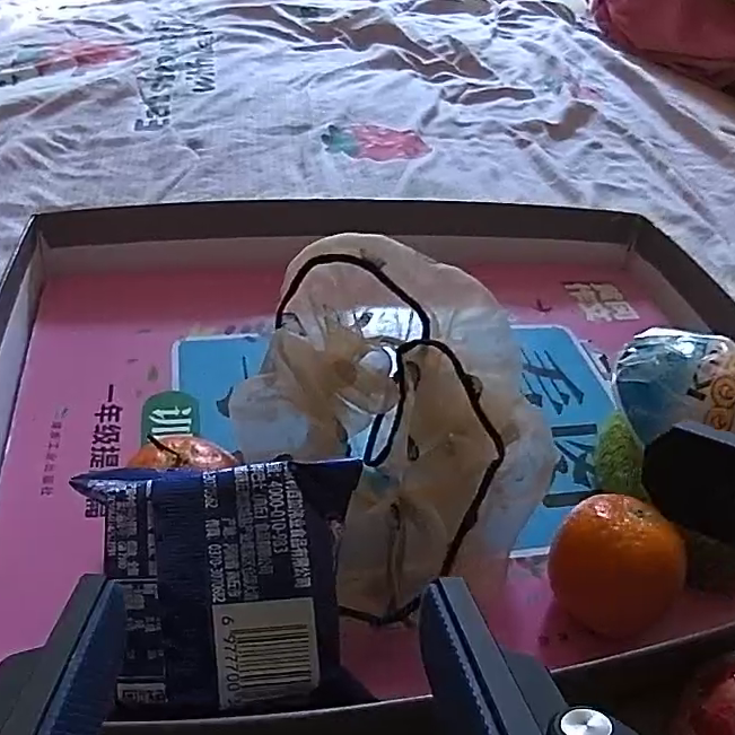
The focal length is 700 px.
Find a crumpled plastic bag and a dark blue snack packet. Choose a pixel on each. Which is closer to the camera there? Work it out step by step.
Crumpled plastic bag: pixel (404, 428), depth ≈ 18.0 cm
Dark blue snack packet: pixel (229, 586), depth ≈ 14.4 cm
Compare the depths: 14.4 < 18.0
Answer: dark blue snack packet
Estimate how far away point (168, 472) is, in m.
0.154
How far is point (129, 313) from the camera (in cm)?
27.8
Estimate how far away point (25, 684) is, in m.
0.085
